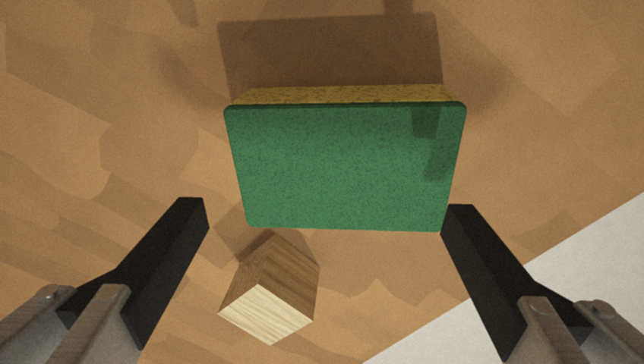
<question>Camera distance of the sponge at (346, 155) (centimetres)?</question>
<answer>14.6 centimetres</answer>
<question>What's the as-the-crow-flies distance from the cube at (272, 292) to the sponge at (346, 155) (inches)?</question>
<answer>4.2 inches</answer>
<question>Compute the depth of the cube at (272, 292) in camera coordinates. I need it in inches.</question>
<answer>7.6 inches</answer>
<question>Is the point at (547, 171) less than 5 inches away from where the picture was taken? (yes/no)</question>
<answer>no</answer>
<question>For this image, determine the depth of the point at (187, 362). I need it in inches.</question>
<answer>13.6 inches</answer>
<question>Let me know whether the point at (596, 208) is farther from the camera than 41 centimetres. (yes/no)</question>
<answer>no</answer>
